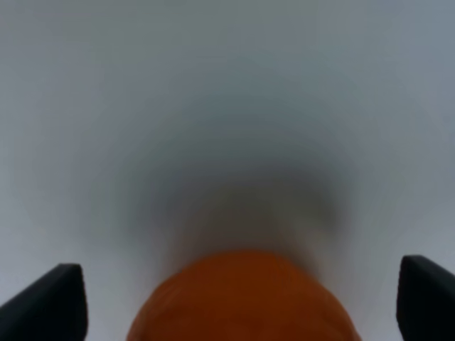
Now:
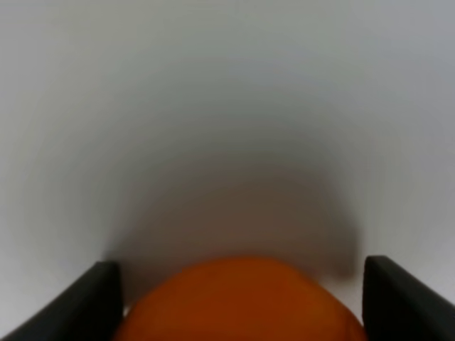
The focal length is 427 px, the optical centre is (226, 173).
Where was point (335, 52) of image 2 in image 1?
[331, 109]
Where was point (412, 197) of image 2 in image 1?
[400, 227]
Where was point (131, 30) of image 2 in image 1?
[172, 94]
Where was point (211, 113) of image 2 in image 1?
[232, 156]
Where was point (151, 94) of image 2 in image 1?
[186, 142]
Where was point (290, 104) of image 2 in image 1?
[295, 149]
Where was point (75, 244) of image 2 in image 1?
[121, 261]
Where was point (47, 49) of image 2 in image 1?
[109, 108]
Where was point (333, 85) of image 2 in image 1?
[330, 135]
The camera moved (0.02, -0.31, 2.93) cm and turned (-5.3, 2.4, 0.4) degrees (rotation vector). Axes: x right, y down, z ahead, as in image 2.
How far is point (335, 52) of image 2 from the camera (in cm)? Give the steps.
Match in image 1: (331, 109)
Lens distortion: small
With the camera's turn undone = (331, 109) rotated by (5.3, -2.4, -0.4) degrees = (313, 68)
Shift in x = 313 - 335 = -22 px
Pixels from centre = 313 - 226 = 87 px
Depth = (focal length * move right - pixels from centre * move ahead) / shift = (427 * 0.02 - 87 * 2.93) / (-22) = (8.54 - 254.91) / (-22) = -246.37 / (-22) = 11.2 cm
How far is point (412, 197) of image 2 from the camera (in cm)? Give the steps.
Match in image 1: (400, 227)
Lens distortion: small
With the camera's turn undone = (400, 227) rotated by (5.3, -2.4, -0.4) degrees = (379, 186)
Shift in x = 379 - 412 = -33 px
Pixels from centre = 379 - 226 = 153 px
Depth = (focal length * move right - pixels from centre * move ahead) / shift = (427 * 0.02 - 153 * 2.93) / (-33) = (8.54 - 448.29) / (-33) = -439.75 / (-33) = 13.3 cm
